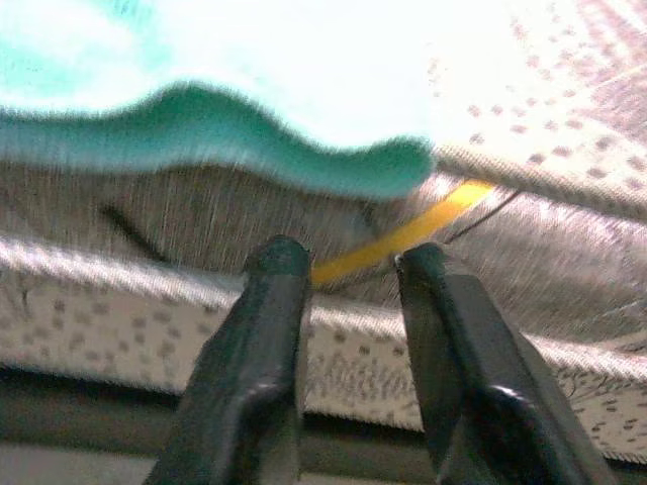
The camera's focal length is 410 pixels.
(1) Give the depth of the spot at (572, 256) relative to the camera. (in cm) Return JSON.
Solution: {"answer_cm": 14}
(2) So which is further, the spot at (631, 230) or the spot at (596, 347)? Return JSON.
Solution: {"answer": "spot at (596, 347)"}
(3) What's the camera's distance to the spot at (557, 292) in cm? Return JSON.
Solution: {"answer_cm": 15}
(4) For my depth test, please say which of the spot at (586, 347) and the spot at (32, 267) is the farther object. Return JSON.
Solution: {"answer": "spot at (586, 347)"}
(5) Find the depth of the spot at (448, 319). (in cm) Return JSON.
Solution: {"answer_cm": 7}
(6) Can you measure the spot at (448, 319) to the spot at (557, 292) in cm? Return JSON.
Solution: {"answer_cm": 11}
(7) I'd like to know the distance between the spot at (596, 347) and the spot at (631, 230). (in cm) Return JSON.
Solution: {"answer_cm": 6}
